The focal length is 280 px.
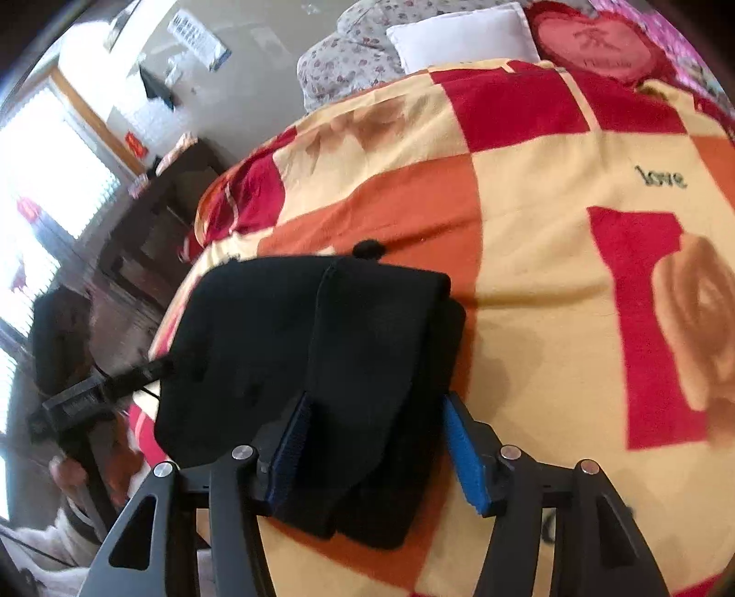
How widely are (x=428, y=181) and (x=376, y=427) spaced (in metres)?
0.215

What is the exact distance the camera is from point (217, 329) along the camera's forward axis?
0.169 m

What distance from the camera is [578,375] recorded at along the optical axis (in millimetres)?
106

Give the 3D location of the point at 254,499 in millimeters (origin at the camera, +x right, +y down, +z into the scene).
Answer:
(-30, 46, 61)

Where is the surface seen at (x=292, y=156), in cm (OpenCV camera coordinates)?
(-10.4, -23.1, 32.7)

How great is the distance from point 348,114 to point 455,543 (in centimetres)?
39.7

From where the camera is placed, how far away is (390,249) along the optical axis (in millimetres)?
207

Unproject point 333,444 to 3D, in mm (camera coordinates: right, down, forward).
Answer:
(-14, 48, 107)

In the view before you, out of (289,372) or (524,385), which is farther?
(289,372)

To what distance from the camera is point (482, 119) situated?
0.197 meters

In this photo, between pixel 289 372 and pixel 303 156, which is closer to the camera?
pixel 289 372

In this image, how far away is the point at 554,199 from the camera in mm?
157

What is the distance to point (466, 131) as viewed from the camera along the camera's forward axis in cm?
20.8

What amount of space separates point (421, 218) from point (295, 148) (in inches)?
9.35

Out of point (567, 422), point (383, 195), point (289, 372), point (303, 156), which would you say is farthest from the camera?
point (303, 156)

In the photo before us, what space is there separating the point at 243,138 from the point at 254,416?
1768mm

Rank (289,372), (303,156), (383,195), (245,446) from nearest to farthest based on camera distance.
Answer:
(245,446), (289,372), (383,195), (303,156)

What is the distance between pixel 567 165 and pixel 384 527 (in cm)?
27.2

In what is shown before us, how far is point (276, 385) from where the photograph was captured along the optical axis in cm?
14.0

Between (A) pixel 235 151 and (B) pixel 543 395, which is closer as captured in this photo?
(B) pixel 543 395

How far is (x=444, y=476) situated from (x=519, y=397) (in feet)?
0.165

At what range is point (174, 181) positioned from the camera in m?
1.215

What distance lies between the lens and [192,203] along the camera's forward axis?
1784 mm
